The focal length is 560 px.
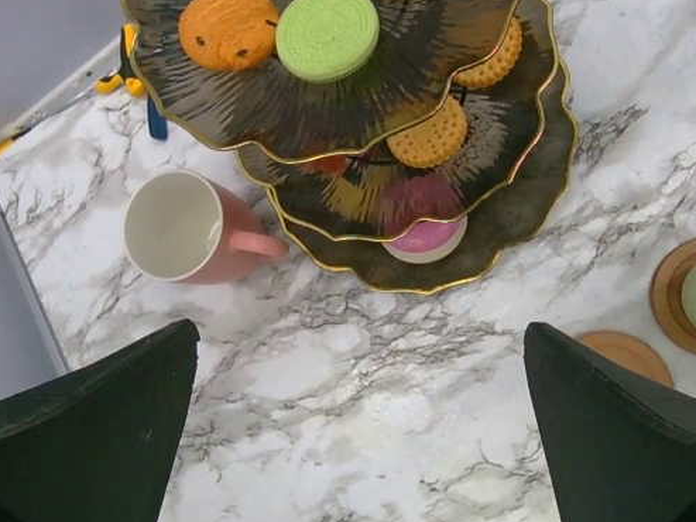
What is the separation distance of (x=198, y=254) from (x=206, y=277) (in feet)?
0.25

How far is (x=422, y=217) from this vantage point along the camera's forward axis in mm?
315

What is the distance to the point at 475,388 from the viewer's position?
1.411ft

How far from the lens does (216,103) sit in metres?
0.23

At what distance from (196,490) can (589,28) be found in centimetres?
51.0

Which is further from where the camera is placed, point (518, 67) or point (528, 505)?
point (528, 505)

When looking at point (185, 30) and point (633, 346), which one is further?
point (633, 346)

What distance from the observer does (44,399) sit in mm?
95

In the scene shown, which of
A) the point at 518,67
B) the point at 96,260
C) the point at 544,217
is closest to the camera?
the point at 518,67

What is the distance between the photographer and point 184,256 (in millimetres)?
467

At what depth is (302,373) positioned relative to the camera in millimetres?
473

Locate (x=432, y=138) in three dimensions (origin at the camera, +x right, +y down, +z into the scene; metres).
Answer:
(0.050, -0.071, 0.321)

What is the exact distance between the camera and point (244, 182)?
51.0 cm

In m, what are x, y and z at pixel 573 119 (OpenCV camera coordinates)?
(0.166, -0.104, 0.396)

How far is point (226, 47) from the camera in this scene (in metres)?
0.24

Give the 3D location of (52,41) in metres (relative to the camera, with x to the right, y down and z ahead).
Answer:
(-0.282, -0.211, 0.546)

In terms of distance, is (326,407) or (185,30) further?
(326,407)

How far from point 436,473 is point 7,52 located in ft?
1.77

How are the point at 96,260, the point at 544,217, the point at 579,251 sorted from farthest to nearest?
the point at 96,260, the point at 579,251, the point at 544,217

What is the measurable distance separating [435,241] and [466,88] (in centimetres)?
11.7

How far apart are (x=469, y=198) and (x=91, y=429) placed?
0.25 metres

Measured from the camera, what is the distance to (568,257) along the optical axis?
0.42 meters
